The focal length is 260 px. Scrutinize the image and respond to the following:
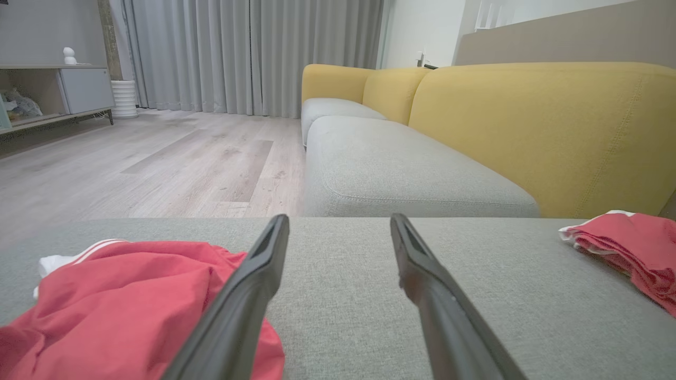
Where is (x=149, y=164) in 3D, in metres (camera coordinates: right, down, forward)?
(-1.079, -0.210, 1.454)

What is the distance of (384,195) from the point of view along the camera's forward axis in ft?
1.821

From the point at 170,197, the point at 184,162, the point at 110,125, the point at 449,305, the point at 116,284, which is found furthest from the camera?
the point at 110,125

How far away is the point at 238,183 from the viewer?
1344mm

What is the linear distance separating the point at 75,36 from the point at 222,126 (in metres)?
1.425

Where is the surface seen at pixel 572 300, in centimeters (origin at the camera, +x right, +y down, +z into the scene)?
(22.3, 9.4, 23.7)

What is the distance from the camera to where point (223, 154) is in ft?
5.709

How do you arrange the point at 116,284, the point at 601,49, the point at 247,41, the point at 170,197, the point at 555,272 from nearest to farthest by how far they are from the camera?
the point at 116,284, the point at 555,272, the point at 601,49, the point at 170,197, the point at 247,41

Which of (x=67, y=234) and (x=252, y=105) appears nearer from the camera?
(x=67, y=234)

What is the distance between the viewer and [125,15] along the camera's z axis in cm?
269.0

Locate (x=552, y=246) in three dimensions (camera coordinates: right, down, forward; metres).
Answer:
(0.283, 0.060, 0.332)

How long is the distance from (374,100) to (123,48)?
286.5cm

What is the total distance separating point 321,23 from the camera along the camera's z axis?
3020mm

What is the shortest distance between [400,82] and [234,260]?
173.8cm

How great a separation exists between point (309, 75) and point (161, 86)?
190.8cm

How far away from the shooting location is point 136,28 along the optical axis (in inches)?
108.64

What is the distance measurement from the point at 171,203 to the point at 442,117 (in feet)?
4.142

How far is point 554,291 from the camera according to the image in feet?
0.808

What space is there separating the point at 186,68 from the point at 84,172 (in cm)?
229.3

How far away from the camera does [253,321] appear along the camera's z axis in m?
0.072

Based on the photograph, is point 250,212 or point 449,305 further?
point 250,212

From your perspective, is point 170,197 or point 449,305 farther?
point 170,197

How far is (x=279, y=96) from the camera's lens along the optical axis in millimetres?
3286
